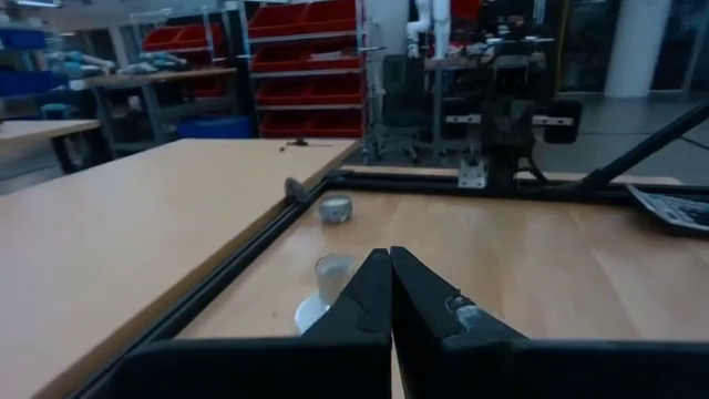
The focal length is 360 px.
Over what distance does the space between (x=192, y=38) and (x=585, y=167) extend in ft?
14.339

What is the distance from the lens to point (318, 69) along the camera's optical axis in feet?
11.499

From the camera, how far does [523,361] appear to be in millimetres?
37

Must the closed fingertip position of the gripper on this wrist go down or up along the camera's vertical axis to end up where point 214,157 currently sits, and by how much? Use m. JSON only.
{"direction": "up", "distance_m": 0.166}

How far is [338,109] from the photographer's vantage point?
3.619m

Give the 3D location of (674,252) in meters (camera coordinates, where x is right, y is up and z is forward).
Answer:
(0.445, -0.070, 0.498)

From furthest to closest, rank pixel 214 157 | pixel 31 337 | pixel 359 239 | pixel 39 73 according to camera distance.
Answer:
1. pixel 39 73
2. pixel 214 157
3. pixel 359 239
4. pixel 31 337

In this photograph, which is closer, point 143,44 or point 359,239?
point 359,239

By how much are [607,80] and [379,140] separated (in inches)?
156.31

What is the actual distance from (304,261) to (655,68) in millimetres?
6559

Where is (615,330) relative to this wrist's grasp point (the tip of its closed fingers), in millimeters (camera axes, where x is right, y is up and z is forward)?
(255, -113, 254)

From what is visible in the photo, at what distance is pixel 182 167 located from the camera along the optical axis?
1.087 metres

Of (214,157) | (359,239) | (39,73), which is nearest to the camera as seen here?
(359,239)

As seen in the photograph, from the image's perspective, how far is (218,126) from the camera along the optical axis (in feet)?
11.335

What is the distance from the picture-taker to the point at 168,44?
4258 millimetres

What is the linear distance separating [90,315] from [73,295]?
0.067 meters

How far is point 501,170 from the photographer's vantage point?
70.3cm

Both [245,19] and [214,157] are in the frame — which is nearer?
[214,157]

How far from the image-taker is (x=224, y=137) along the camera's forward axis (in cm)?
349.9

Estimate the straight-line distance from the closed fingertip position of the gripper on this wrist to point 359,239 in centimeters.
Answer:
47.8

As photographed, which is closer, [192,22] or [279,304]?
[279,304]

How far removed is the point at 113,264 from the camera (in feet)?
1.807

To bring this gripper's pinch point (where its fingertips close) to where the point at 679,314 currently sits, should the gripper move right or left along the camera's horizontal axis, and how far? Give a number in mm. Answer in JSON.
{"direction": "right", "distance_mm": 337}

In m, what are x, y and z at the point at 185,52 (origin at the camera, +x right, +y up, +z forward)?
(-2.052, 1.787, 4.251)

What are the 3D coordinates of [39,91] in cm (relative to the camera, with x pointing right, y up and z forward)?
(-299.4, 104.2, 333.9)

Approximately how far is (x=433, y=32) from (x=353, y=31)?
893 millimetres

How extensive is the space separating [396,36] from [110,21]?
3.877m
